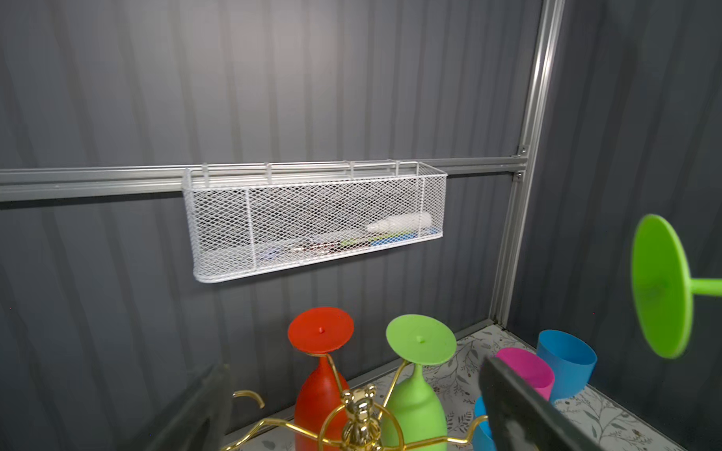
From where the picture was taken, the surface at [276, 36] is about thirty-nine centimetres away.
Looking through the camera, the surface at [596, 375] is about sixty-five centimetres away.
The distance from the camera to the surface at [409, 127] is fifty-four centimetres.
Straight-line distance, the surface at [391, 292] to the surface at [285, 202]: thirty-nine centimetres.
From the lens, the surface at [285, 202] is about thirty-three centimetres away.
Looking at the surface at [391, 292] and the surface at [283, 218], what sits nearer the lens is the surface at [283, 218].
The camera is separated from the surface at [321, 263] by fifty-three centimetres.
